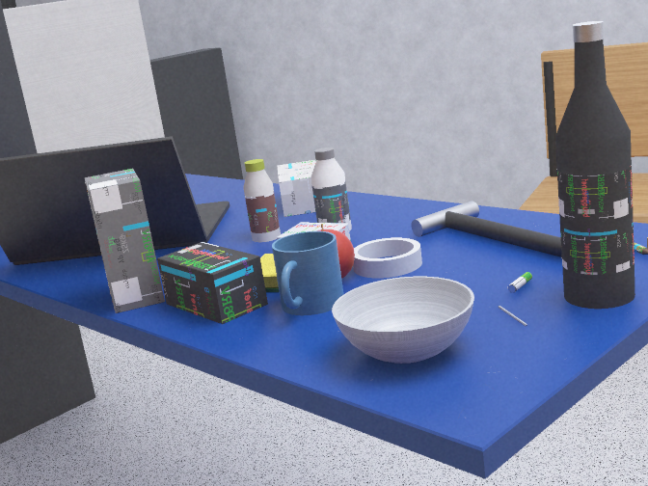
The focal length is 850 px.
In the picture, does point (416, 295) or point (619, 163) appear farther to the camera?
point (416, 295)

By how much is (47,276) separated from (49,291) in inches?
3.23

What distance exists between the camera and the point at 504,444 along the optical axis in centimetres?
72.8

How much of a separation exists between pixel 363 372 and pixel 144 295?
0.390 metres

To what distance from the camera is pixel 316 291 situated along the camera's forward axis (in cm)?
102.2

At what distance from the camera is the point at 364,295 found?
94.6 centimetres

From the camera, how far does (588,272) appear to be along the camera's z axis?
928mm

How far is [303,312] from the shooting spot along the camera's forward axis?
1031 millimetres

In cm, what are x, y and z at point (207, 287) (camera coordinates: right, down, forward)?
(-14.2, 5.5, 103.8)

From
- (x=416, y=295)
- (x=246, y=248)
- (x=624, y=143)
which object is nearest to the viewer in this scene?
(x=624, y=143)

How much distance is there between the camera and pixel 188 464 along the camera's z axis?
2.243 m

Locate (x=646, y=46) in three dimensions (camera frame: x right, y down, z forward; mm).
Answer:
(928, -565, 2481)

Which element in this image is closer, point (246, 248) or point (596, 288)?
point (596, 288)

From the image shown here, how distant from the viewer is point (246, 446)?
228.8 cm

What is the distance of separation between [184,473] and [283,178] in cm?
106.1

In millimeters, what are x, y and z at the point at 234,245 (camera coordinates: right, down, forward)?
(-141, 4, 1349)

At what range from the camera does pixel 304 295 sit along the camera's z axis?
1023 mm

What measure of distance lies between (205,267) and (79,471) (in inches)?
57.41

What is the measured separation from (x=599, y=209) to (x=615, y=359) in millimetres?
157

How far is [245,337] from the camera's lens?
0.991m

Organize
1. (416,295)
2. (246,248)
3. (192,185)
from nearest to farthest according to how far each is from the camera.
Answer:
(416,295), (246,248), (192,185)

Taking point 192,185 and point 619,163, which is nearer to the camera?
point 619,163

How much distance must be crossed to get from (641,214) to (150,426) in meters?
1.479
